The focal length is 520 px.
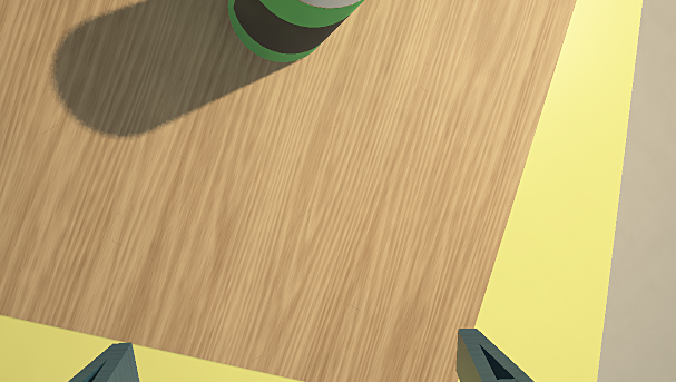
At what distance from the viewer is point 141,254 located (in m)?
0.329

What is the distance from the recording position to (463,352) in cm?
12.2

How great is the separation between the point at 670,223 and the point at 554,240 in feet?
4.399

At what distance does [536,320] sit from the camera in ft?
1.356

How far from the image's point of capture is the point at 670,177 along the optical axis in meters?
1.496

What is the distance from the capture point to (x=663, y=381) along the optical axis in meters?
1.510

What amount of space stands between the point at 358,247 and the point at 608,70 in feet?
0.825

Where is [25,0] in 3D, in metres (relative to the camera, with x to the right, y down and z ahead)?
(-0.180, -0.109, 0.310)

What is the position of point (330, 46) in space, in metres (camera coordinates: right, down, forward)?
(-0.005, -0.097, 0.361)

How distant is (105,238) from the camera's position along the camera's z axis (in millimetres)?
323

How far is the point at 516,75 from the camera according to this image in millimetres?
402

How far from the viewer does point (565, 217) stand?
1.373ft

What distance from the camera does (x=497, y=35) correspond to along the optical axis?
396 millimetres

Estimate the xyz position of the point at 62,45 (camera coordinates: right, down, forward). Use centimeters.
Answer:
(-16.2, -8.6, 31.6)
